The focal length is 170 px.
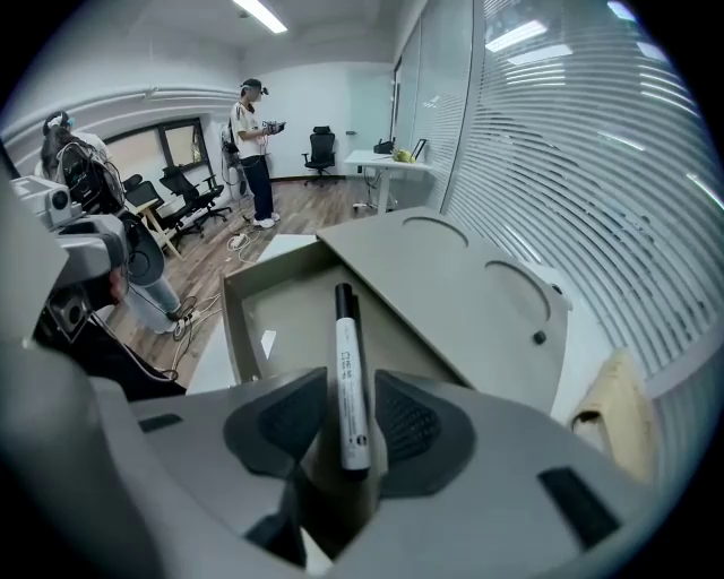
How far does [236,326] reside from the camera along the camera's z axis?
0.119 m

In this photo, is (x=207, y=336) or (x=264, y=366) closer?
(x=264, y=366)

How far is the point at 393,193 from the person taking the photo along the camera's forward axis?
2029 mm

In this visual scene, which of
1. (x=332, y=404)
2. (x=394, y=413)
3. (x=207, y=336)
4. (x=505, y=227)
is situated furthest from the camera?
(x=207, y=336)

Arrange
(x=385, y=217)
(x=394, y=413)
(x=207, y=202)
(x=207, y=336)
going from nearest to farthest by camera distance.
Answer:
(x=394, y=413), (x=385, y=217), (x=207, y=336), (x=207, y=202)

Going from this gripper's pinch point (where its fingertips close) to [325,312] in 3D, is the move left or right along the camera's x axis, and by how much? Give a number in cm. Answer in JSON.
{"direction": "left", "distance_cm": 2.3}

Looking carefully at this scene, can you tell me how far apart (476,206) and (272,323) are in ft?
2.765

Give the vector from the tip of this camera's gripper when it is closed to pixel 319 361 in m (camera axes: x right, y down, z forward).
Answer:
(-0.023, 0.007, 0.023)

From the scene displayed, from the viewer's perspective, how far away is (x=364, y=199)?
2.239 metres

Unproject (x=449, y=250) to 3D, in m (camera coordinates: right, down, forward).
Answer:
(0.101, -0.040, 0.169)

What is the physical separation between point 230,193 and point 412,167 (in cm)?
297.6

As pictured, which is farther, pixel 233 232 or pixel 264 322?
pixel 233 232

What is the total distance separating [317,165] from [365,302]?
11.220ft

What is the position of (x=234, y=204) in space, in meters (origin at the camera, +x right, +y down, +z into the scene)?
(-2.013, -1.383, 2.306)

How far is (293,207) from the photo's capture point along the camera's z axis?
7.154ft

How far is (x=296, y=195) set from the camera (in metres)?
2.537

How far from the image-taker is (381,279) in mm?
132

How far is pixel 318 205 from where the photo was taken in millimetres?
2226

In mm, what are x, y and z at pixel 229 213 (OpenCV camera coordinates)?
(-1898, -1111, 2078)

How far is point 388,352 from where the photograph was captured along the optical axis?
0.137m

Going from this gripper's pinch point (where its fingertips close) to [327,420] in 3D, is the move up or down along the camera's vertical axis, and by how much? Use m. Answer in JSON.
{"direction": "down", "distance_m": 0.040}

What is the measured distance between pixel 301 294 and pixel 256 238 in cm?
184.4

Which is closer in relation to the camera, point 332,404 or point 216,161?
point 332,404

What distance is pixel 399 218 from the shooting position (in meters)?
0.212

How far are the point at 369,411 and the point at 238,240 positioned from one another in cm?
201.7

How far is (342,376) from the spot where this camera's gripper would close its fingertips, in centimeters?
1.7

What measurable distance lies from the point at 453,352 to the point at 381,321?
74 mm
